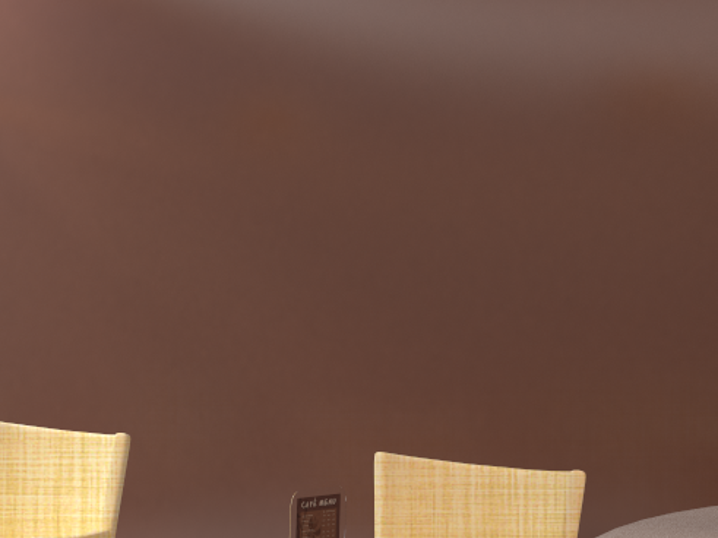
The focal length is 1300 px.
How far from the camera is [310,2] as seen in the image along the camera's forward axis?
569cm

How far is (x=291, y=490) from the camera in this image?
18.4ft

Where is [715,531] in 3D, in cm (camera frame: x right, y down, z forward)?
(60, 44, 220)

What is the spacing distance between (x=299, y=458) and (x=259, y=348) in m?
0.52

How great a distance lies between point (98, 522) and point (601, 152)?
7.62 ft

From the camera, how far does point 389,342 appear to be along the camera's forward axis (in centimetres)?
538

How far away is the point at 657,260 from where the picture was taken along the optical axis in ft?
15.4

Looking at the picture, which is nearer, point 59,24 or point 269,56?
point 269,56

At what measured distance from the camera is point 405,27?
5.42 meters

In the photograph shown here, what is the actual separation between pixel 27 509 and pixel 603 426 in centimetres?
222

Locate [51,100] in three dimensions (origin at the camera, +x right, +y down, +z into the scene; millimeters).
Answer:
(-1517, -834, 6378)

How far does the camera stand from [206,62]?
19.5 ft

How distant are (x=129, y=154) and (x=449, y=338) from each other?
1907 mm

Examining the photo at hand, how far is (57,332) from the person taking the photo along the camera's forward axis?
629 centimetres

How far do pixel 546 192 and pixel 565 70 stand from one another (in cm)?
46

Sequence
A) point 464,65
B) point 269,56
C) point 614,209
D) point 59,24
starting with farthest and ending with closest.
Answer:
1. point 59,24
2. point 269,56
3. point 464,65
4. point 614,209

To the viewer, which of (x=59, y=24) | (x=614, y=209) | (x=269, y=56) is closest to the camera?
(x=614, y=209)

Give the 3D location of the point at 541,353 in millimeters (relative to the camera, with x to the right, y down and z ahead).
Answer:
(697, 322, 4976)

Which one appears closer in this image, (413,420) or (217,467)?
(413,420)

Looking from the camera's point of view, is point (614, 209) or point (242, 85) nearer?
point (614, 209)

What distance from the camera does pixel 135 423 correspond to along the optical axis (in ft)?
19.8

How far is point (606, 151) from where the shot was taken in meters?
4.85

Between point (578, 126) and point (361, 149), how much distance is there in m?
1.00
